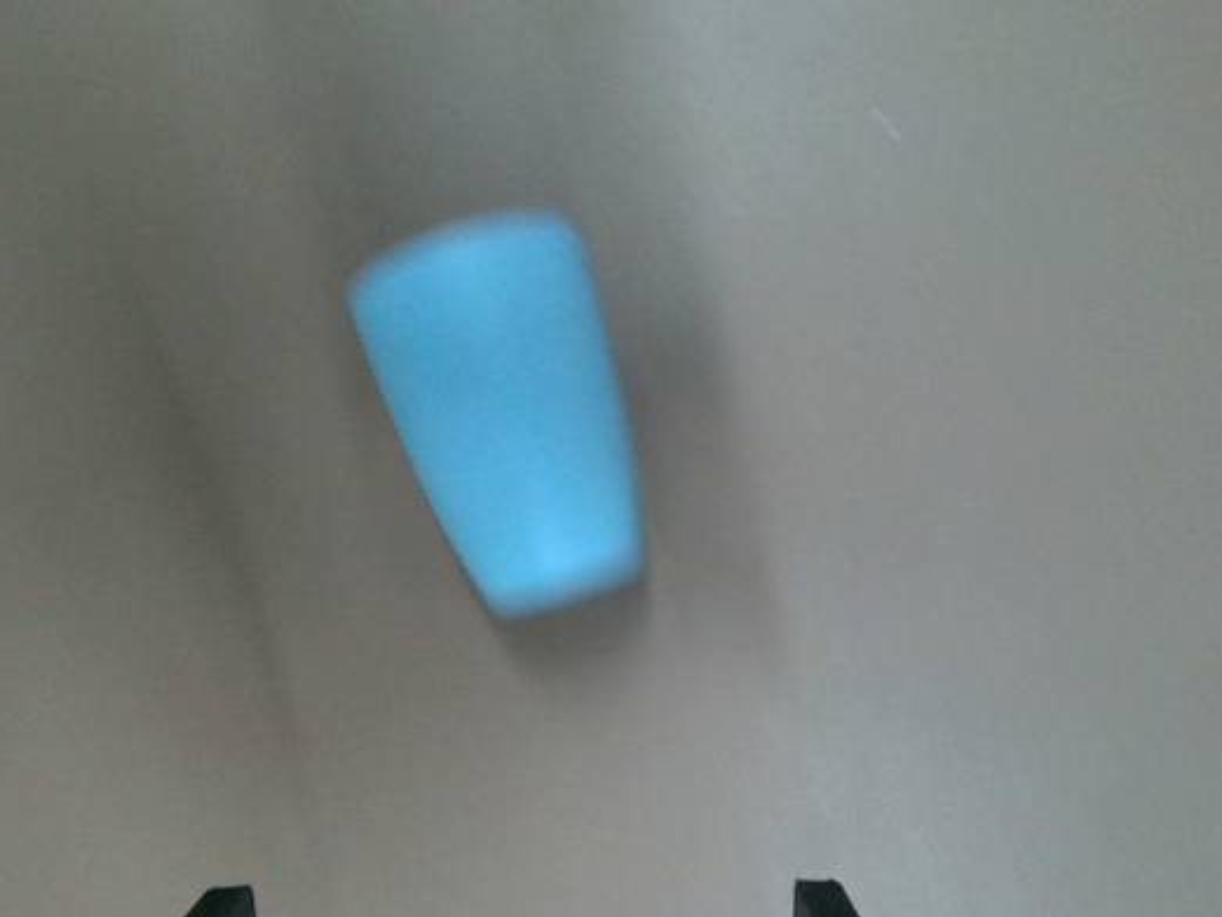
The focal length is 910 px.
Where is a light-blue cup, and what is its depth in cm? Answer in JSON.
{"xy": [479, 315], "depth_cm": 24.8}
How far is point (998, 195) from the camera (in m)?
0.30
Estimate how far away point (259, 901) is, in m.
0.34
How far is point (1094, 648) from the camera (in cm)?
29.6
